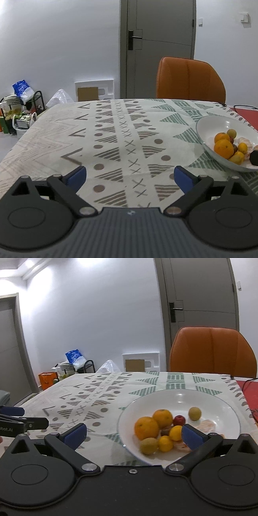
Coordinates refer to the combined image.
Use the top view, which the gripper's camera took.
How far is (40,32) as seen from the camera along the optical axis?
121.0 cm

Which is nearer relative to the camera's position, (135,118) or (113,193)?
(113,193)

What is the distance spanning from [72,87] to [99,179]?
5.335 feet

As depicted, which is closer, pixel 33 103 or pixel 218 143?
pixel 218 143

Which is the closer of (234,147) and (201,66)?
(234,147)

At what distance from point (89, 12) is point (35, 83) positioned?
41.84 inches

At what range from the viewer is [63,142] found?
30.3cm

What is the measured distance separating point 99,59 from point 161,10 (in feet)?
3.051

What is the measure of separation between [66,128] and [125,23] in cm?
148.6

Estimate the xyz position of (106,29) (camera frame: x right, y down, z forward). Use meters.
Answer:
(-0.251, -1.076, 1.328)

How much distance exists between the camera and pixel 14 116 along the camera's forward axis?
1.332m

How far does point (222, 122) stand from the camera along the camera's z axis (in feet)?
1.113

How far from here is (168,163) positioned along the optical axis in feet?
0.855

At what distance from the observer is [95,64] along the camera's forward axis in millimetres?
1520

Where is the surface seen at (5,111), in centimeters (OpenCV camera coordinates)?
(-168.2, -24.6, 147.6)

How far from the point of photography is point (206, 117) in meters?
0.335

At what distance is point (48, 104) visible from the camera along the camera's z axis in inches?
57.26
